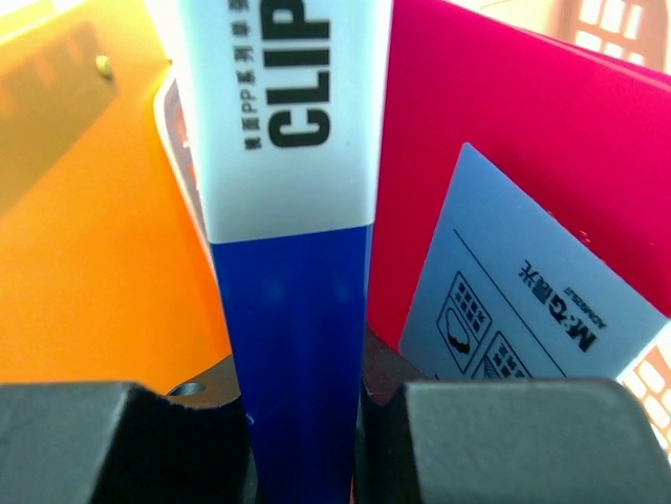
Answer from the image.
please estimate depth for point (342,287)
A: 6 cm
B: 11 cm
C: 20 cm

A

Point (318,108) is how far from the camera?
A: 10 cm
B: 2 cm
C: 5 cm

C

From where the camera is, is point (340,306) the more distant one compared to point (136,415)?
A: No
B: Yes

B

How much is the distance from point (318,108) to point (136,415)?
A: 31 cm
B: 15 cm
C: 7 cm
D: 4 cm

D

